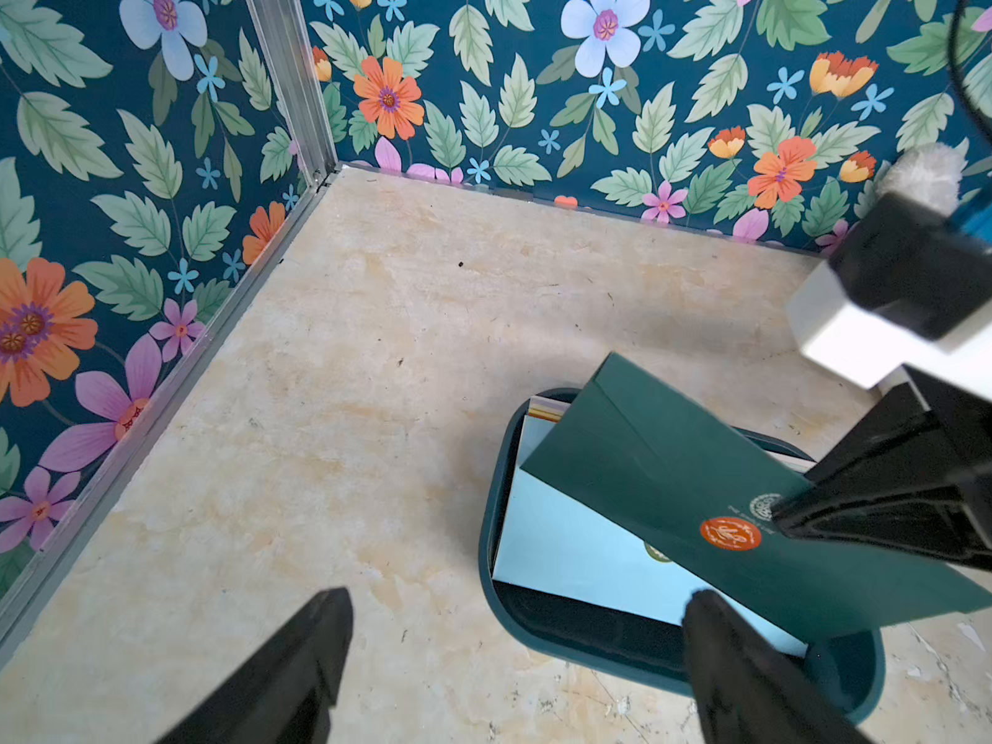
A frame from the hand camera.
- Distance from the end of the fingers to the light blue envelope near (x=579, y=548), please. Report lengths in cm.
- Looks like 16.7 centimeters.
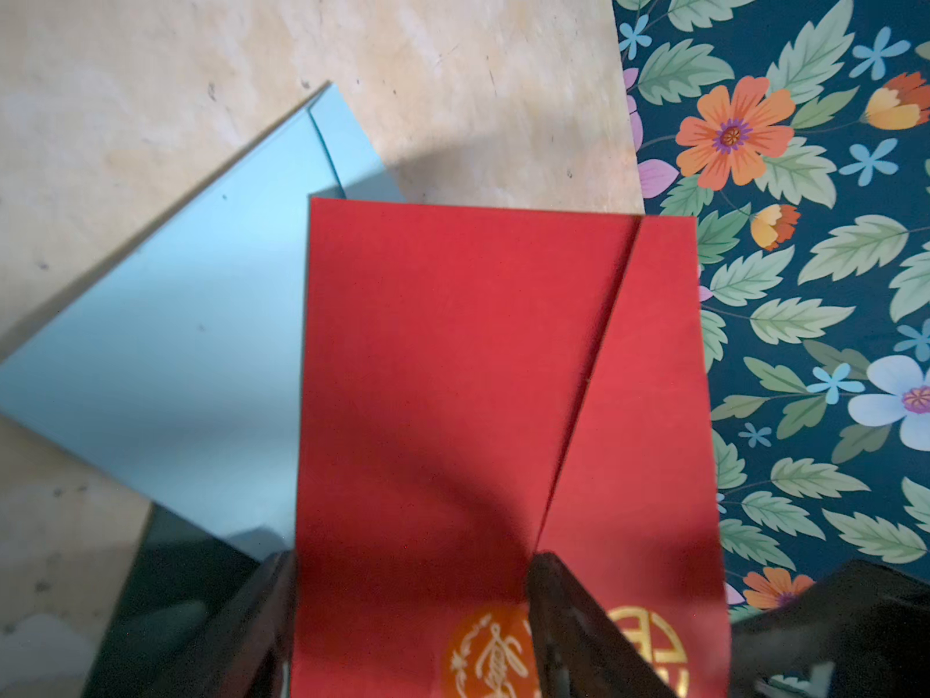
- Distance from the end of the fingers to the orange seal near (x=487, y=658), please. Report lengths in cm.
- Looks like 2.3 centimeters.
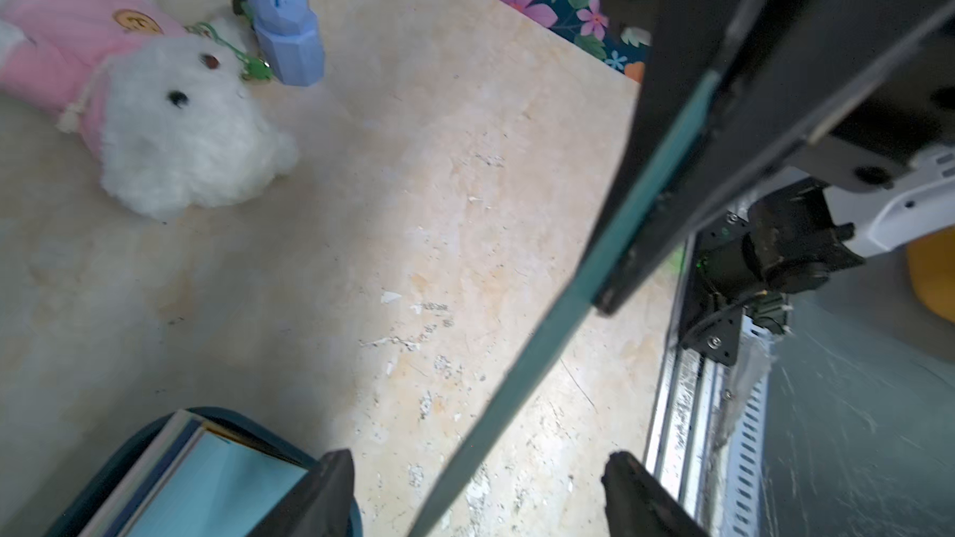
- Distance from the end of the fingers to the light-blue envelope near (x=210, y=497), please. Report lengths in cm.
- Looks like 21.1 centimeters.
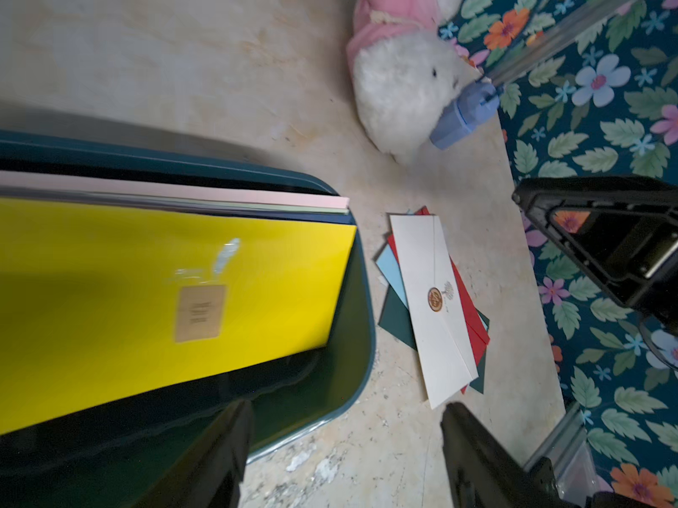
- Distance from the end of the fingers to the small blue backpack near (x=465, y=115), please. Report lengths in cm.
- Looks like 43.8 centimeters.
